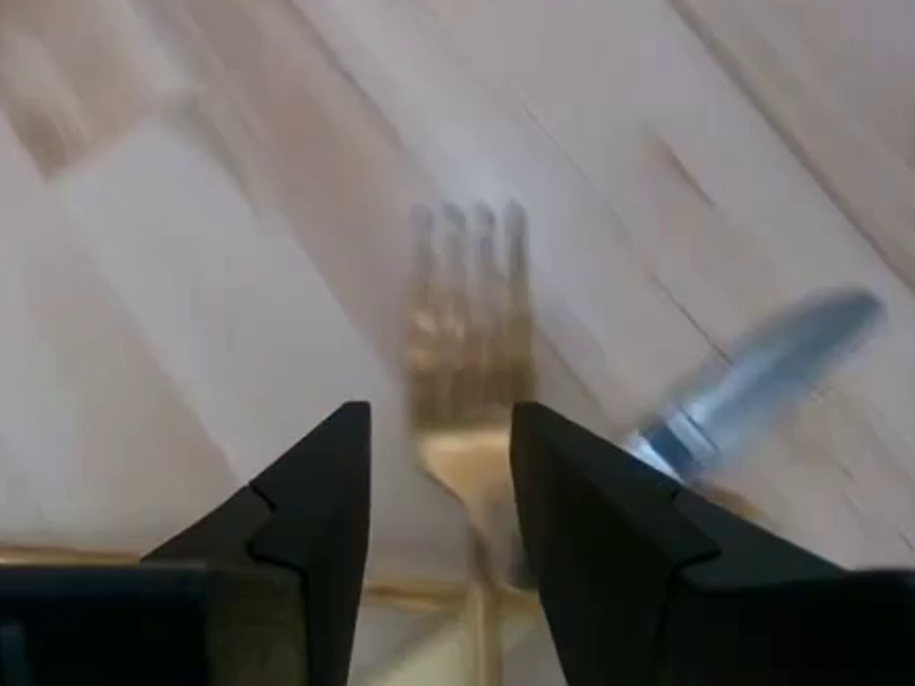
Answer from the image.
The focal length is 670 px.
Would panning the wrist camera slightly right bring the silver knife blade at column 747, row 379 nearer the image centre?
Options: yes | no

yes

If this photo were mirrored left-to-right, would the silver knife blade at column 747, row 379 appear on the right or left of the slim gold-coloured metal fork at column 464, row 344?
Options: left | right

left

